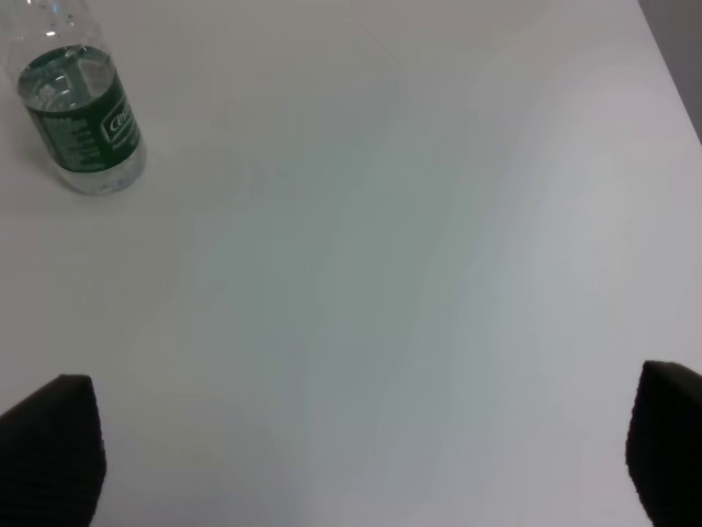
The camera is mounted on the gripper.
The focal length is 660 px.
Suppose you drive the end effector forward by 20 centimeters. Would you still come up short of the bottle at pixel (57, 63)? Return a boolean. true
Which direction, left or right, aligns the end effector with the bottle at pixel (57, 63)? left
